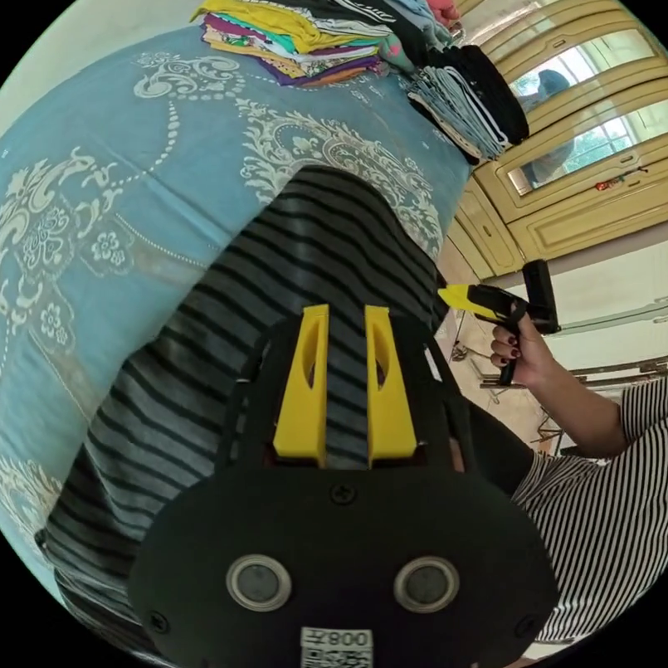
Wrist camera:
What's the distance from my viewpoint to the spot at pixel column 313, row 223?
46.1 cm
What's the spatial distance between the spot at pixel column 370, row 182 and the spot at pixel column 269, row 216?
33.3 cm
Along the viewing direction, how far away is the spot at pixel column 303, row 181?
47.6 cm
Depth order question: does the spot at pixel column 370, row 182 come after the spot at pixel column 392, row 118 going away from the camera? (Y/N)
N
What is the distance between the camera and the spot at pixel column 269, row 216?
44.2 cm
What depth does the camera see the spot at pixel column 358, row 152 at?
58.7 cm
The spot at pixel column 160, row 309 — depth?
34.6 cm
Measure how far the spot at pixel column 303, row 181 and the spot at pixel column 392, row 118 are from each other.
68.9 cm
